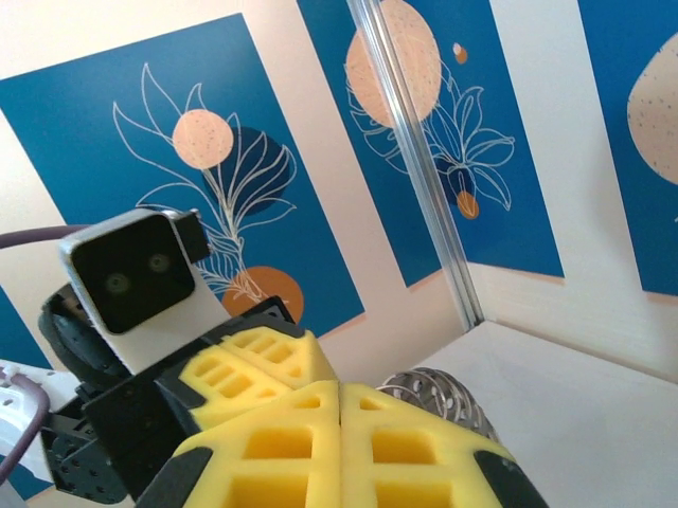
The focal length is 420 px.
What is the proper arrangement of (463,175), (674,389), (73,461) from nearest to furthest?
(73,461) → (674,389) → (463,175)

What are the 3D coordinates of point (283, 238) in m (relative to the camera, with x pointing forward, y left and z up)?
(0.798, 0.102, 0.029)

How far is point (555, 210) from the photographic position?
2.104 ft

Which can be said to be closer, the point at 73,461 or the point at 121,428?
the point at 121,428

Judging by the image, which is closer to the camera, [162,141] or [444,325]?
[162,141]

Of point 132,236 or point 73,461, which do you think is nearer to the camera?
point 132,236

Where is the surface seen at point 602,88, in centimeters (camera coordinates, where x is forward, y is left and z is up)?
(50.1, -32.2, 20.1)

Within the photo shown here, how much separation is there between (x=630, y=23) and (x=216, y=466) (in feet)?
1.913

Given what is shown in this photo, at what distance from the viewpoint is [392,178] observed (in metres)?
0.873

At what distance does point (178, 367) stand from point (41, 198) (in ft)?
2.126

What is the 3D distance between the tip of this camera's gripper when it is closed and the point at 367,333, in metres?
0.799

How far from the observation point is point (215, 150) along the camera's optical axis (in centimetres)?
74.0

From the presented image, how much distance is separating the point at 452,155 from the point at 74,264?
749mm

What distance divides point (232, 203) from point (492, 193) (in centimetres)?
47.1

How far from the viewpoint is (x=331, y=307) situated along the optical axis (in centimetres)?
84.4

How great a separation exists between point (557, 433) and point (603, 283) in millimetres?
232

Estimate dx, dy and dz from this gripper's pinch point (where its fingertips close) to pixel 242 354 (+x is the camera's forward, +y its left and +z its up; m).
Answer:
(0.063, 0.037, -0.004)

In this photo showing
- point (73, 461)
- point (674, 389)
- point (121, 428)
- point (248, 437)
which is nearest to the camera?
point (248, 437)

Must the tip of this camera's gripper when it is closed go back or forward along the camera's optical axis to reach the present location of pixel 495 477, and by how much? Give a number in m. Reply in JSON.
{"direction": "back", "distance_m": 0.037}

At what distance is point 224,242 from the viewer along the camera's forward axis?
2.487 ft

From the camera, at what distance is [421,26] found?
724 mm

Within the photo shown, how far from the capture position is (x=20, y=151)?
634 mm

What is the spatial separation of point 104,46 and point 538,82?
26.28 inches

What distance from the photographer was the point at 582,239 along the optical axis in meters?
0.621

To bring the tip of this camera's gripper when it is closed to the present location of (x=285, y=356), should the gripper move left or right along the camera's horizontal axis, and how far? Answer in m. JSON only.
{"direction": "left", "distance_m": 0.020}

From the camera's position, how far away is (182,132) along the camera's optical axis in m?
0.717

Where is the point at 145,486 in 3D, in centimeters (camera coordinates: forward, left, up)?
(16.4, 7.6, -9.2)
